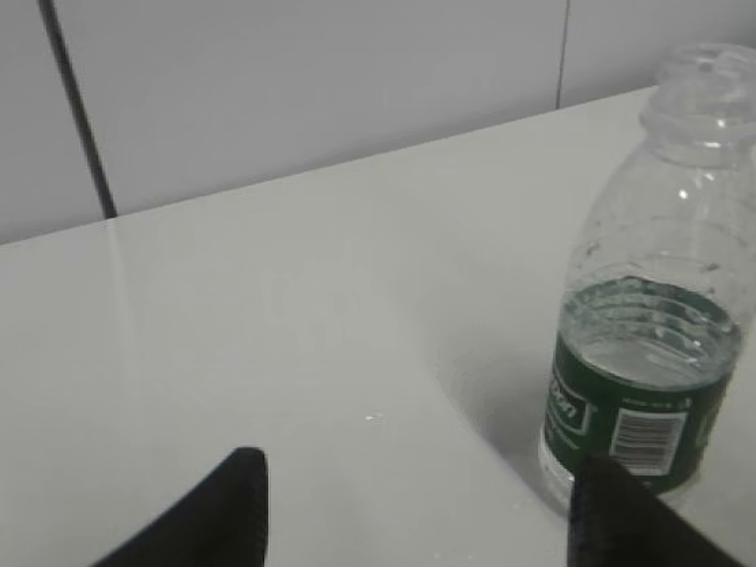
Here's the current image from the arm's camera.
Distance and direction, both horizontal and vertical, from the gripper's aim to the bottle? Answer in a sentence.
In its own frame, the gripper should go toward the bottle by 7.3cm right and 0.2cm up.
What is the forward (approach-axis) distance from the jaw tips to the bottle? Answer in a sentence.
The along-axis distance from the fingertips to the bottle works out to 9.2cm.
